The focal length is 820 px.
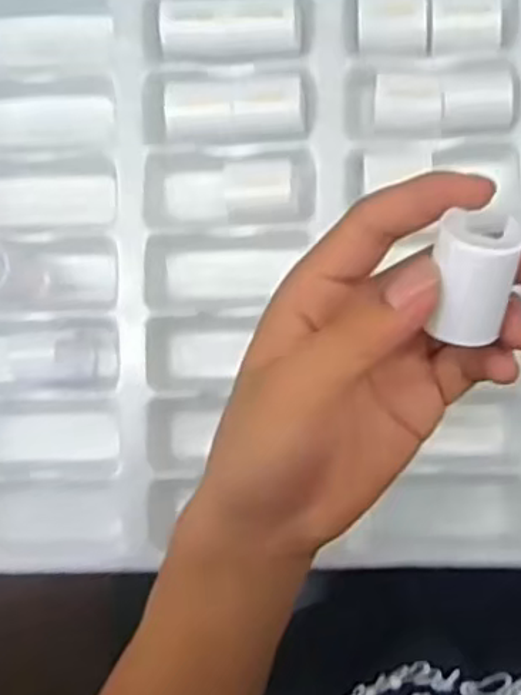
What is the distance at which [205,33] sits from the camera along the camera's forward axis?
451 millimetres

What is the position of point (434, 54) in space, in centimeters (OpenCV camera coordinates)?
(9.4, -15.6, 44.2)

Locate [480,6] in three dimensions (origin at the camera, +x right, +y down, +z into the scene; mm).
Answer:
(115, -176, 427)

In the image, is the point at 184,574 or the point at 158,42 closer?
the point at 184,574

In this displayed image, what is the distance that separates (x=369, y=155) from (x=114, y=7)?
16.2 cm

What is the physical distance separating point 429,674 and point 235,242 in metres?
0.242

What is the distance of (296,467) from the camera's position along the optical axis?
11.24 inches

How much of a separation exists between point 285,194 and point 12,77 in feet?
0.542

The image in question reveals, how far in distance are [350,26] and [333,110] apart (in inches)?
1.76

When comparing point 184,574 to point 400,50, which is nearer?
point 184,574

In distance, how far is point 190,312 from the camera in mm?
453

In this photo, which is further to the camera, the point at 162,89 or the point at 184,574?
the point at 162,89

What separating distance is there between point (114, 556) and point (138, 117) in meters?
0.238

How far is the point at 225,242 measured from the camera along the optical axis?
0.448 metres

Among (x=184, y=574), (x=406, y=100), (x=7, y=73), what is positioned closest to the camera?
(x=184, y=574)

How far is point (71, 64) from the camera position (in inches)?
18.65

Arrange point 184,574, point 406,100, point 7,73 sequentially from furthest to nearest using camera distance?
point 7,73
point 406,100
point 184,574

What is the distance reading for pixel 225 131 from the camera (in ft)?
1.469

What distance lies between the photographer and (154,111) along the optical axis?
18.20 inches

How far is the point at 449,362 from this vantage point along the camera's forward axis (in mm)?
309

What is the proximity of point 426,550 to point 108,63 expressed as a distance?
31.7cm

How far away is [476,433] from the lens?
1.439 feet

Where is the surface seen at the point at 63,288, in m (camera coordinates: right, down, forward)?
(-0.110, -0.032, 0.488)
